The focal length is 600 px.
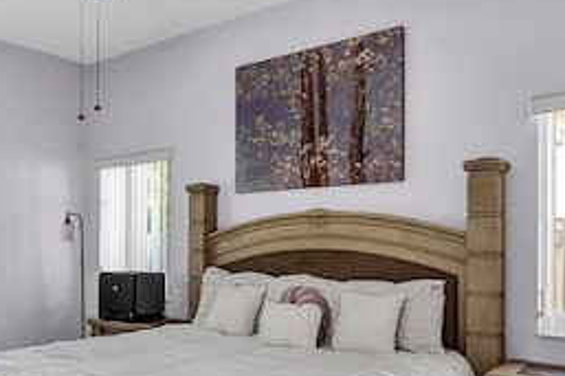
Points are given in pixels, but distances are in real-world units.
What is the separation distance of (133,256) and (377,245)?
6.97ft

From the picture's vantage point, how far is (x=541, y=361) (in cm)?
306

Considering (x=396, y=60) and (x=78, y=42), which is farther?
(x=78, y=42)

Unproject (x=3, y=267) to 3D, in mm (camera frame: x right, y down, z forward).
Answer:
(-2162, 608, 4343)

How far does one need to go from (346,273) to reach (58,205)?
2574 millimetres

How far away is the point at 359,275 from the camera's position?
358cm

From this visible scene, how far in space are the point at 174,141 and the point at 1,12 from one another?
4.90 ft

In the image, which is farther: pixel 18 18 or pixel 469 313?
pixel 18 18

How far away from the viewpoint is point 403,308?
3187 millimetres

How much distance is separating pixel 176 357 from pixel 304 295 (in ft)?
3.04

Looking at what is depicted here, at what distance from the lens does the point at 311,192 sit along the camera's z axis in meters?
3.90

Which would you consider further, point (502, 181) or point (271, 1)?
point (271, 1)

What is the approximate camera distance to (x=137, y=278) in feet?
13.6

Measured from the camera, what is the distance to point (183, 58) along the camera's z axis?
457 cm

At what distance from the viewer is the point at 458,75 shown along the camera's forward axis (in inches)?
135

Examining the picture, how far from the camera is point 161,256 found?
4.58 m

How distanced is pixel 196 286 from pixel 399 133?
168 centimetres

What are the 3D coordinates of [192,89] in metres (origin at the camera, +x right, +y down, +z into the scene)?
(-0.70, -0.72, 4.50)

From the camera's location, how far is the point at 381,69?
3677 mm

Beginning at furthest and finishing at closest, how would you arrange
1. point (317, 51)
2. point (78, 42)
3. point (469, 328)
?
point (78, 42) > point (317, 51) > point (469, 328)

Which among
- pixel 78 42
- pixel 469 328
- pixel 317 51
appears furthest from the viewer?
pixel 78 42

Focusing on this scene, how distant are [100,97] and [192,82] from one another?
1.05 metres

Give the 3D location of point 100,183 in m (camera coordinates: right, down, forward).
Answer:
(-1.58, -0.03, 5.00)
